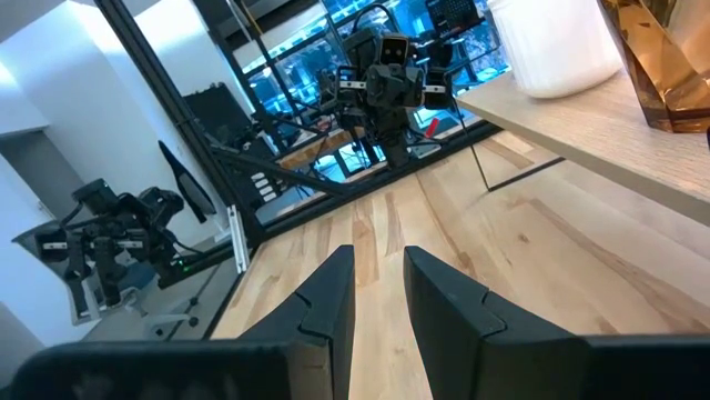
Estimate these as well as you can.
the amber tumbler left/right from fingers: Right: 0.130 m
